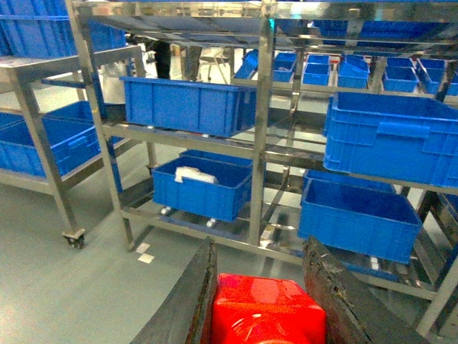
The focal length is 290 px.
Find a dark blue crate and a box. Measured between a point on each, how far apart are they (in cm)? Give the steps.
Dark blue crate: pixel (371, 222), depth ≈ 105.5 cm
Box: pixel (218, 110), depth ≈ 98.8 cm
Difference in the image plane ≈ 68.3 cm
Depth difference = 105.5 − 98.8 = 6.7 cm
Distance = √(difference in the image plane² + depth difference²) = √(68.3² + 6.7²) = 68.6 cm
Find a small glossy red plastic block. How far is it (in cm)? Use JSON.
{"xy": [256, 311], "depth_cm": 7.4}
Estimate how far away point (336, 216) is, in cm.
109.0
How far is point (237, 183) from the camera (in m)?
1.480
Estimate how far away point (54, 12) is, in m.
1.227
